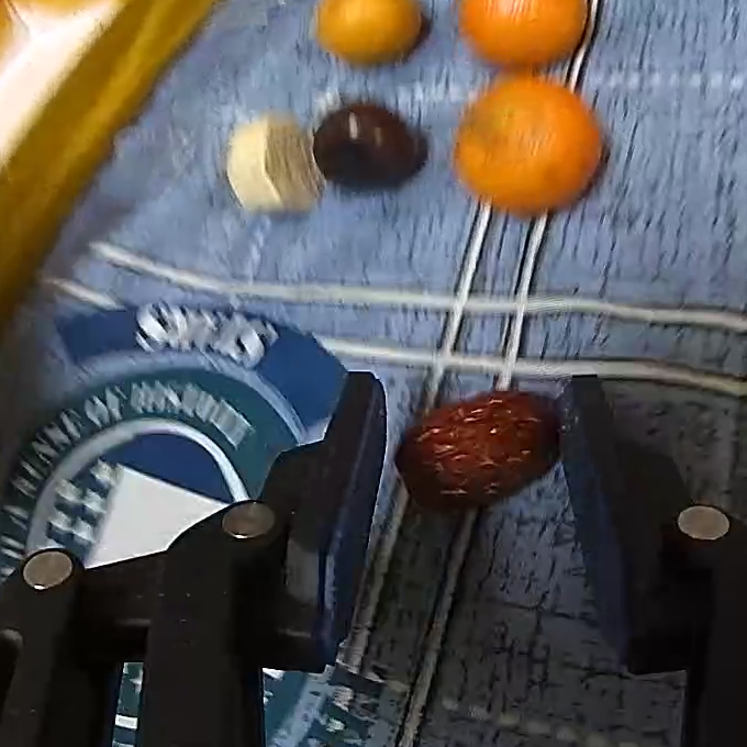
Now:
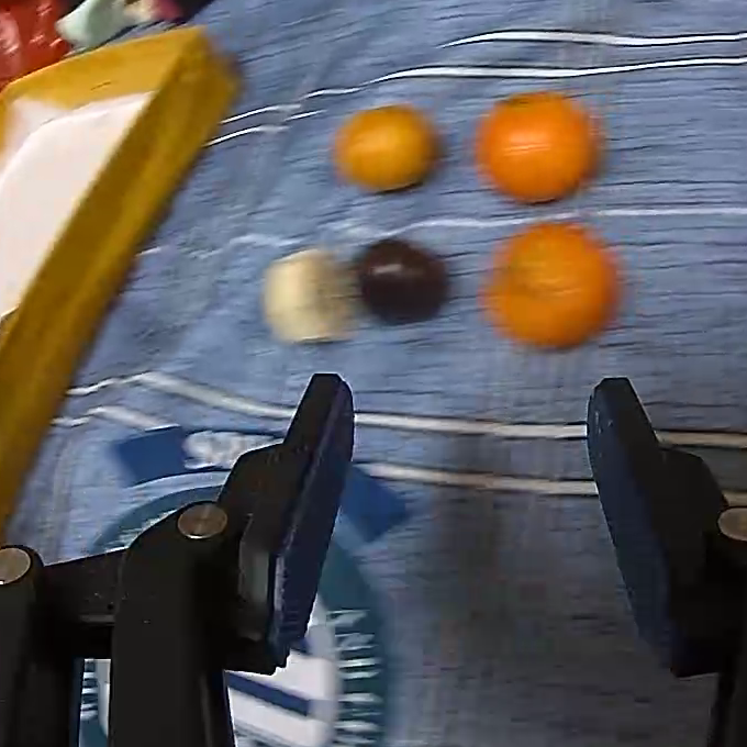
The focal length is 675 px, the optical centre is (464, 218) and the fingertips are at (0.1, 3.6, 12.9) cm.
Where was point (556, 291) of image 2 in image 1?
[536, 154]
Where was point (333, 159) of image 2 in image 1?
[313, 34]
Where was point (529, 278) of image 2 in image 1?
[506, 140]
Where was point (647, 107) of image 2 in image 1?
out of view
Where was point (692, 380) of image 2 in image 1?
[685, 252]
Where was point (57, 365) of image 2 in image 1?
[23, 252]
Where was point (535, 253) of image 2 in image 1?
[514, 114]
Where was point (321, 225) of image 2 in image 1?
[298, 100]
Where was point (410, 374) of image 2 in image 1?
[373, 243]
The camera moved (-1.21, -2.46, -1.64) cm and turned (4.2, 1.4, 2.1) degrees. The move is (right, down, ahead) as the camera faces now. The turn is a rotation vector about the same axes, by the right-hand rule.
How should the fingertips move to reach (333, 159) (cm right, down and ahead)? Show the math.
Same point in image 1: (313, 34)
Lens distortion: too large to triangulate
Depth ≈ 26.3 cm
Right of the camera = (x - centre x) · depth / focal length = (333 - 464) · 26.3 / 675 = -5.1 cm
Down from the camera = (y - centre y) · depth / focal length = (159 - 218) · 26.3 / 675 = -2.3 cm
Offset = (right, down, depth) - fingertips = (-5.1, -2.3, 26.3) - (0.1, 3.6, 12.9) = (-5.2, -5.9, 13.4) cm
Would the fingertips close on that exact spot? no
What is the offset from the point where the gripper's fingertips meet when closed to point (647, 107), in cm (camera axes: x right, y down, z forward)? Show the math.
Same point in image 1: out of view, so can't triangulate
Depth ≈ 22.8 cm
Right of the camera ≈ 6.4 cm
Down from the camera ≈ -3.9 cm
Offset = (right, down, depth) - fingertips = (6.4, -3.9, 22.8) - (0.1, 3.6, 12.9) = (6.3, -7.5, 9.9) cm
Would the fingertips close on that exact spot? no
